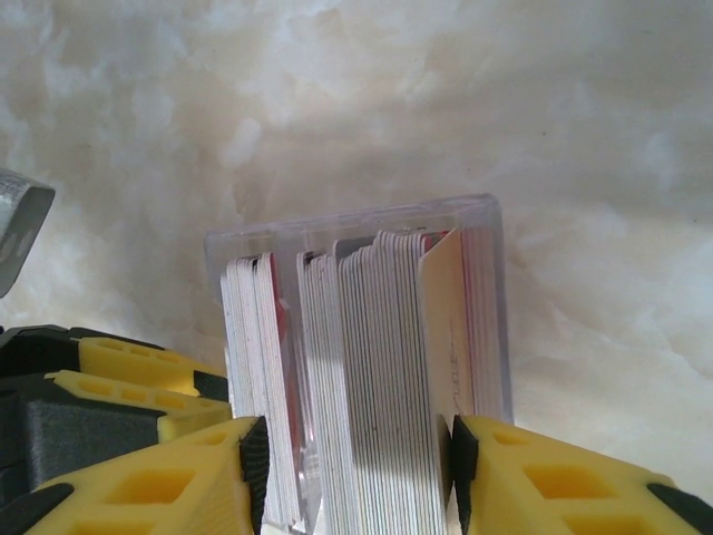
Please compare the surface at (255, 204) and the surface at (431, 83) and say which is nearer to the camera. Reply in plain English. Comparing the surface at (255, 204) and the surface at (431, 83), the smaller distance from the camera belongs to the surface at (431, 83).
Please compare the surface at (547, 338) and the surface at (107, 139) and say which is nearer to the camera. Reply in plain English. Comparing the surface at (547, 338) and the surface at (107, 139), the smaller distance from the camera belongs to the surface at (547, 338).
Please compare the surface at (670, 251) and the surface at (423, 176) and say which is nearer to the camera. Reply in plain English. Comparing the surface at (670, 251) and the surface at (423, 176), the smaller distance from the camera belongs to the surface at (670, 251).
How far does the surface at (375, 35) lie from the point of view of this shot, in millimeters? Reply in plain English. The distance from the camera to the surface at (375, 35) is 165mm.
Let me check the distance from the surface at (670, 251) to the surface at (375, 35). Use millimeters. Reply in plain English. The 3D distance between the surface at (670, 251) and the surface at (375, 35) comes to 127mm.
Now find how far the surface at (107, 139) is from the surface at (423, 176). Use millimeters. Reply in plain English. The straight-line distance between the surface at (423, 176) and the surface at (107, 139) is 171mm.
